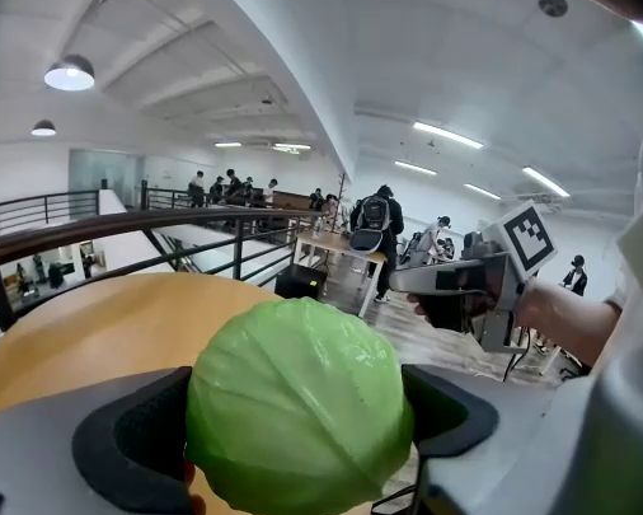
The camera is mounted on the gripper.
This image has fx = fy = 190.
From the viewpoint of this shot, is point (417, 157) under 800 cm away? yes
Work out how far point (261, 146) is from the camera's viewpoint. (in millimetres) roughly 6685 mm
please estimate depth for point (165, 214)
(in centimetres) roughly 72.3 cm
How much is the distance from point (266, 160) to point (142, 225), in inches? roughly 292.5 in
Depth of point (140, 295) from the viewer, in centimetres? roughly 46.0 cm
